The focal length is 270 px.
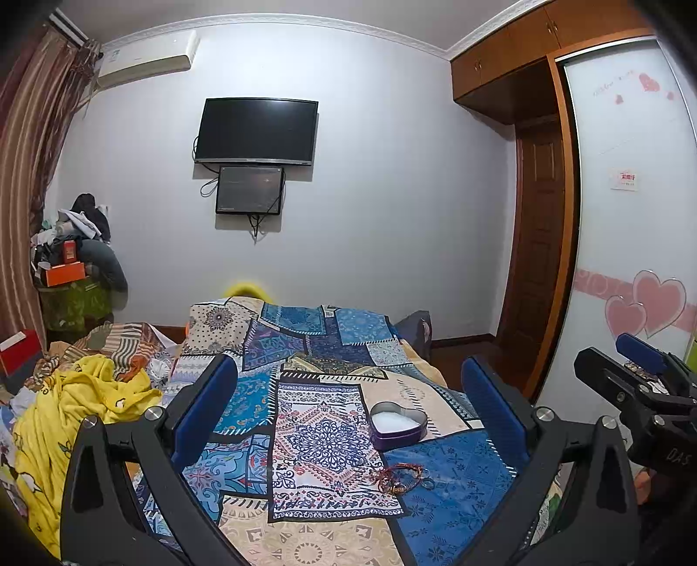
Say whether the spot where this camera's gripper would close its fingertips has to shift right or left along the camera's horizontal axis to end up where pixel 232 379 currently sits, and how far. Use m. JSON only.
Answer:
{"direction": "left", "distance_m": 0.050}

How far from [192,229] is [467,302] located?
6.972ft

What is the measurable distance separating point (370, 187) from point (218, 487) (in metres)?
1.710

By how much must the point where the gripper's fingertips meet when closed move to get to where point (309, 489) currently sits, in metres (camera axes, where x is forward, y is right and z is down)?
(0.120, -0.048, 0.219)

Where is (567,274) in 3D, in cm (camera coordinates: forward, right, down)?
(93.3, 100.8, -2.9)

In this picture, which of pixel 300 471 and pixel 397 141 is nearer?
pixel 300 471

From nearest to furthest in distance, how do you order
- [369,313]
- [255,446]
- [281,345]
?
[255,446] → [281,345] → [369,313]

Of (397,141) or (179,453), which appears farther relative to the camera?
(397,141)

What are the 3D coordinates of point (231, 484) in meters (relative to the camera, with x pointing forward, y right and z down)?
(0.239, -0.148, 0.256)

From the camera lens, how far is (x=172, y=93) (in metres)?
1.164

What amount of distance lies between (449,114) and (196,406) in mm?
2262

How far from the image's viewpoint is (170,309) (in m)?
1.484

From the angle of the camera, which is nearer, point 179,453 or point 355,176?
point 179,453

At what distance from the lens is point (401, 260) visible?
1840mm

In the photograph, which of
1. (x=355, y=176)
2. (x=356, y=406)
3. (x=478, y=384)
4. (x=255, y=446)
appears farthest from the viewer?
(x=355, y=176)

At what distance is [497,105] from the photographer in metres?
1.533

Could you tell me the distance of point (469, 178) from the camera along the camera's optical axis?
1.849 metres

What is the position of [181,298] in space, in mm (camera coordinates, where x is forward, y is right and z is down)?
(1496, -1088, 115)

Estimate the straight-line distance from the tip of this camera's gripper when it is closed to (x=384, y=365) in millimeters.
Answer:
737

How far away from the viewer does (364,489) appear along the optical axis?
0.275m

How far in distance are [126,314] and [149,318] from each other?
19.8 cm

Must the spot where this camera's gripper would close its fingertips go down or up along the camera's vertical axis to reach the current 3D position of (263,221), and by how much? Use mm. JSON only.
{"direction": "up", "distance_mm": 396}

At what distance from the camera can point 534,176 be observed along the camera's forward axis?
167.8cm

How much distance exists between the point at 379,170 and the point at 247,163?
0.844 metres

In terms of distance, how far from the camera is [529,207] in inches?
69.85

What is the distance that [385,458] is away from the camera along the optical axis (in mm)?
344

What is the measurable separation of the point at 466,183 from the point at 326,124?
1.141m
